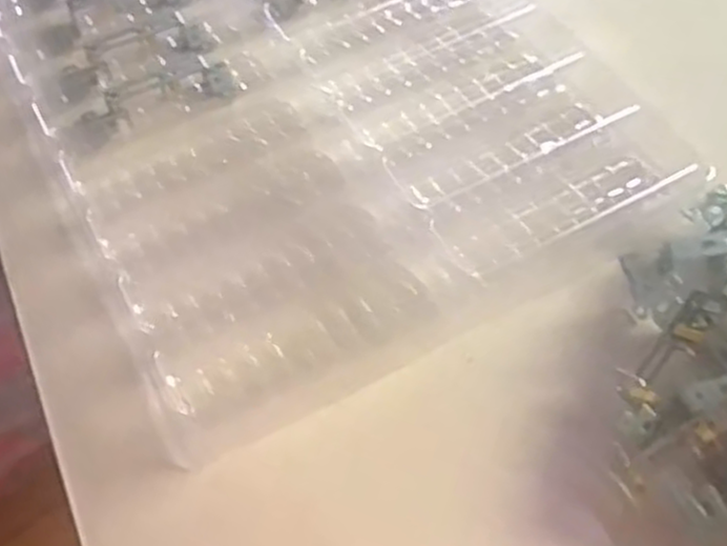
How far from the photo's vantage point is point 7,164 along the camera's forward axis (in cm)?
53.5

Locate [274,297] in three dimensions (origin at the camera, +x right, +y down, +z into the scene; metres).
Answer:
(-0.052, 0.014, 0.477)

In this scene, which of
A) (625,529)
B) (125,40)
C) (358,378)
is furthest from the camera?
(125,40)

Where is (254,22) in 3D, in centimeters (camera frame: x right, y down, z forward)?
(-8.0, -18.4, 60.3)

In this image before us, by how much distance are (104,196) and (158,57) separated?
0.410 feet

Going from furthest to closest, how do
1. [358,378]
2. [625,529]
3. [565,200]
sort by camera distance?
[565,200], [358,378], [625,529]

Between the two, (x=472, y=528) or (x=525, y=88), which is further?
(x=525, y=88)

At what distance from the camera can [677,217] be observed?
0.49 metres

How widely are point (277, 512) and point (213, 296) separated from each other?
0.426 feet

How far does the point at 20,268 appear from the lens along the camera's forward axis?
48.6 cm

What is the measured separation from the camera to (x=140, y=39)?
0.58m

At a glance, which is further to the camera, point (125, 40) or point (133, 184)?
point (125, 40)

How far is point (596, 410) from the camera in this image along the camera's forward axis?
441 millimetres

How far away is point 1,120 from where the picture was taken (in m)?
0.56

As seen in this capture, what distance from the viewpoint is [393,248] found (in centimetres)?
49.5

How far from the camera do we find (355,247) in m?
0.49

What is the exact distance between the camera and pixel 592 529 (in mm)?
404

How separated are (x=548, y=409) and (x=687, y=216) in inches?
5.72

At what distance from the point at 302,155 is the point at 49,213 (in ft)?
0.54

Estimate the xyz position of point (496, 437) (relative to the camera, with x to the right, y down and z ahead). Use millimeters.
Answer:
(67, 83, 434)

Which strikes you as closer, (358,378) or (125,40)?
(358,378)

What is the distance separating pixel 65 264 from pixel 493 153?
27.3 centimetres

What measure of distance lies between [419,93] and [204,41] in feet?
0.53
